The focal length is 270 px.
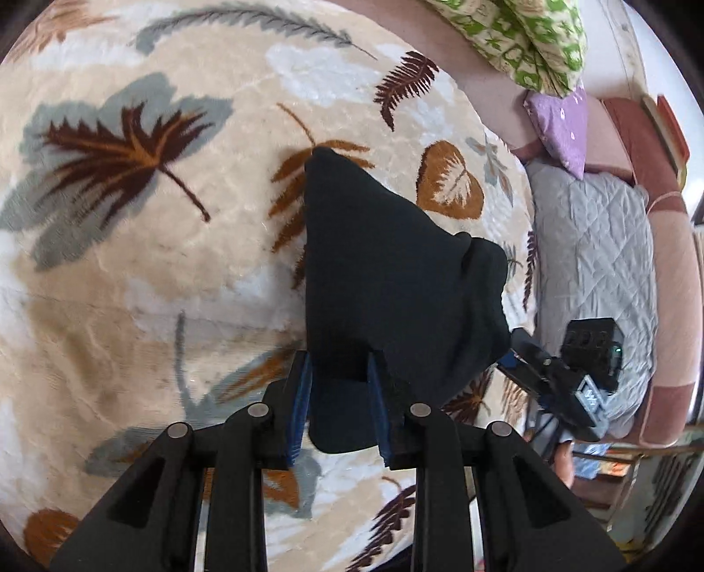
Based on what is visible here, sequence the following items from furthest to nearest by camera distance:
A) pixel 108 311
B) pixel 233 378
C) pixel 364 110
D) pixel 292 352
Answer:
pixel 364 110 > pixel 292 352 > pixel 233 378 > pixel 108 311

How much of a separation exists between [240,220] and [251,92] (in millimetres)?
100

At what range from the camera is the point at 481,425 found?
0.938 ft

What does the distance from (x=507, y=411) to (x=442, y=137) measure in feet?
1.347

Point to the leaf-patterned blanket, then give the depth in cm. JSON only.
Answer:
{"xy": [131, 221], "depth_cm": 10.7}

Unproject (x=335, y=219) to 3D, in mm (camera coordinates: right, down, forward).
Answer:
(-2, -37, 142)

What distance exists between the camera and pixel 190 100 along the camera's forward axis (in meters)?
0.124

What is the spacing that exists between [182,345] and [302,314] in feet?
0.238

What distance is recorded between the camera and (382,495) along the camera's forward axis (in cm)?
18.7

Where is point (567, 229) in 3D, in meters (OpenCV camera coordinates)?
(0.473, -0.123, 0.400)

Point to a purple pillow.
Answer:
[559,122]

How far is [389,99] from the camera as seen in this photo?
230mm

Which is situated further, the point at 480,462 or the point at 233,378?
the point at 233,378

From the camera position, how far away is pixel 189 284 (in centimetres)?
12.5

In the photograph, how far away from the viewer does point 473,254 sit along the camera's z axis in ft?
0.620

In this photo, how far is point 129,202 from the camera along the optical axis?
0.107 m

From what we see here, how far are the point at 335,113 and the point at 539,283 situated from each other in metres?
0.518

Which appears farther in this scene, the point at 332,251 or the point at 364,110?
the point at 364,110

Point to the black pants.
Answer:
[386, 273]

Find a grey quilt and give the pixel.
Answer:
(593, 264)

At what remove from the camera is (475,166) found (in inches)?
12.94
